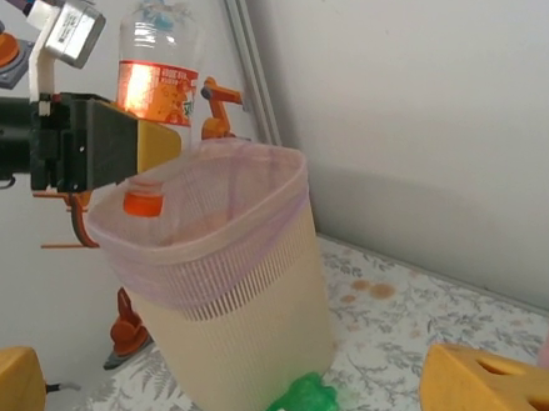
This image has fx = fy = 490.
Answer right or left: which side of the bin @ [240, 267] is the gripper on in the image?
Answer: Left.
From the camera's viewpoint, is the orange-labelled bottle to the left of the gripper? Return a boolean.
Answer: True
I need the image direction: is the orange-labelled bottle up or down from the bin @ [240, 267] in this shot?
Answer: Up.
